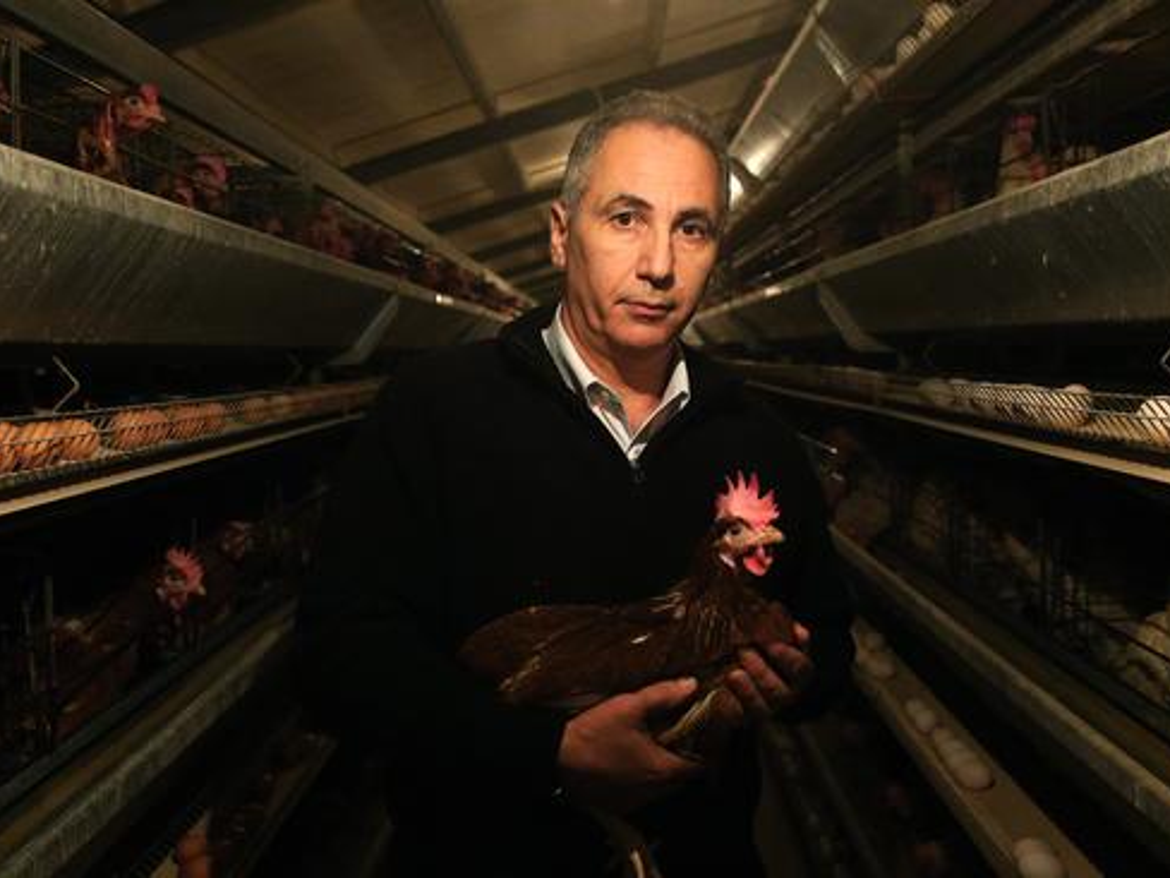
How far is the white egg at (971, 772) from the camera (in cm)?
205.9
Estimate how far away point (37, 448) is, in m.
1.332
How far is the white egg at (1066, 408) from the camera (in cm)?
158.6
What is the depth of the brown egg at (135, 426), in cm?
165.1
